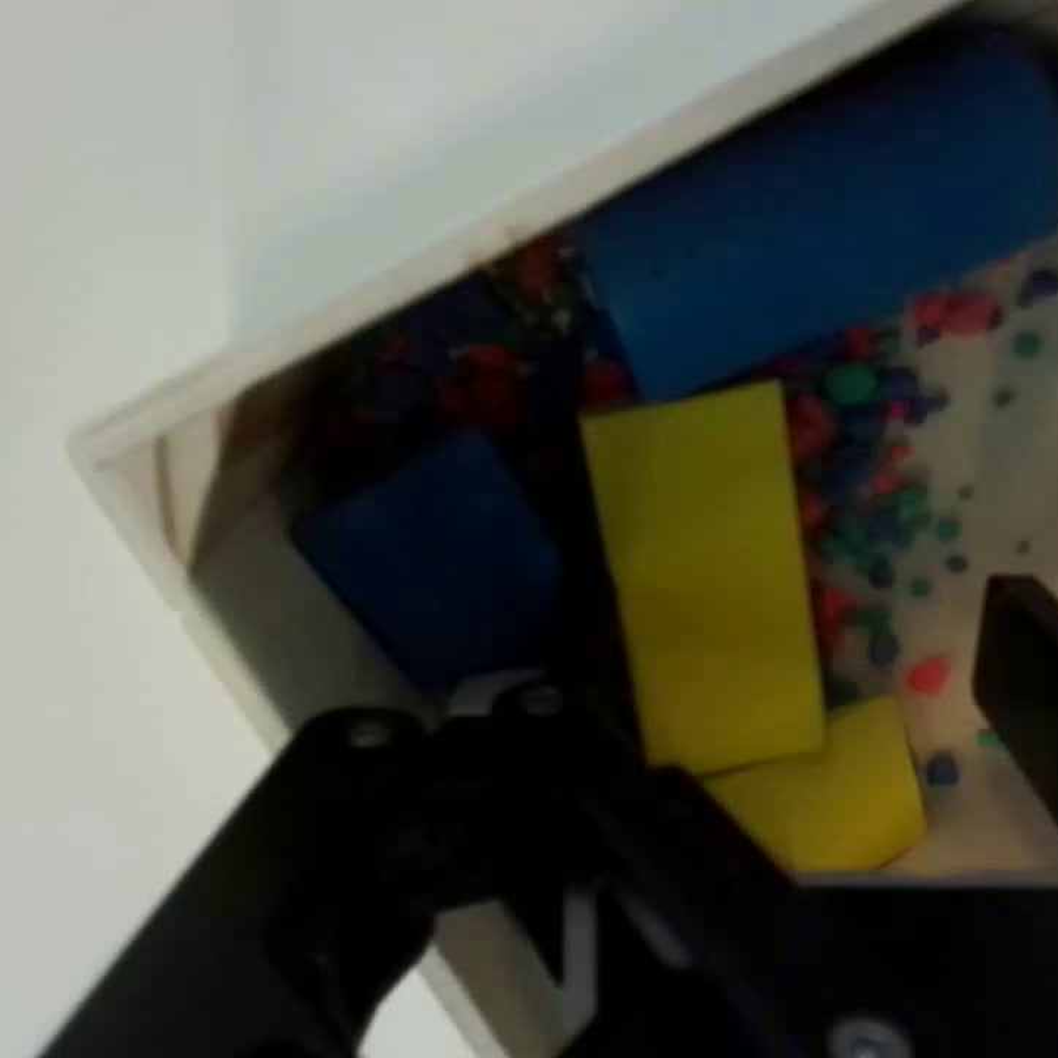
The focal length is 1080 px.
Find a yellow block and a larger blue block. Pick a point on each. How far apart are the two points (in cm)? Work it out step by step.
Yellow block: at (686, 460), depth ≈ 15.2 cm
Larger blue block: at (897, 178), depth ≈ 13.1 cm
Gap in the image plane ≈ 4.0 cm
Depth gap = 15.2 - 13.1 = 2.1 cm
Distance = √(gap in the image plane² + depth gap²) = √(4.0² + 2.1²) = 4.5 cm
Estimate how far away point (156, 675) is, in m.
0.183
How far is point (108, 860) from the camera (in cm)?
19.3
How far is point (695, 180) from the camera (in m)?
0.132
